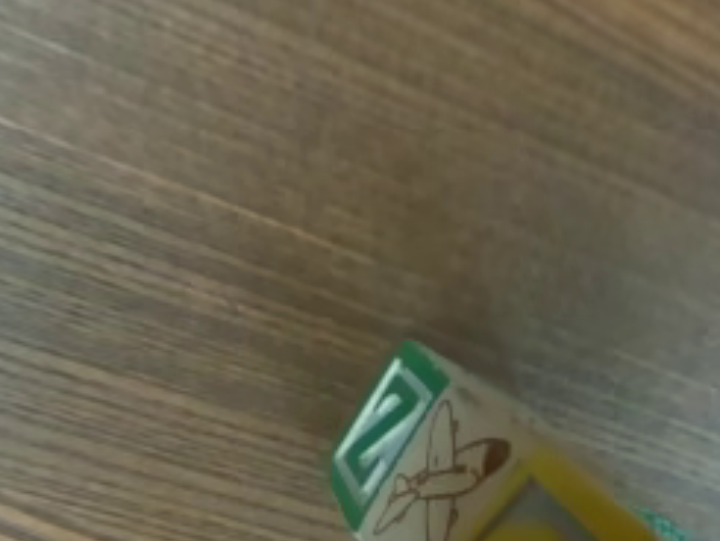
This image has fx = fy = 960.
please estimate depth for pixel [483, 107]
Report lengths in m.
About 0.176 meters.
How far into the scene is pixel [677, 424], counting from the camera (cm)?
It's 19.7 centimeters away.
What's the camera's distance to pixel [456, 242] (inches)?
Around 7.1 inches.
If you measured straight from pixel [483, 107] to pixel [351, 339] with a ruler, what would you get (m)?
My estimate is 0.049 meters.
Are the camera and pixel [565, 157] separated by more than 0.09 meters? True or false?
true
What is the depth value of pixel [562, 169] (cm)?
Looks like 18.2 centimeters.
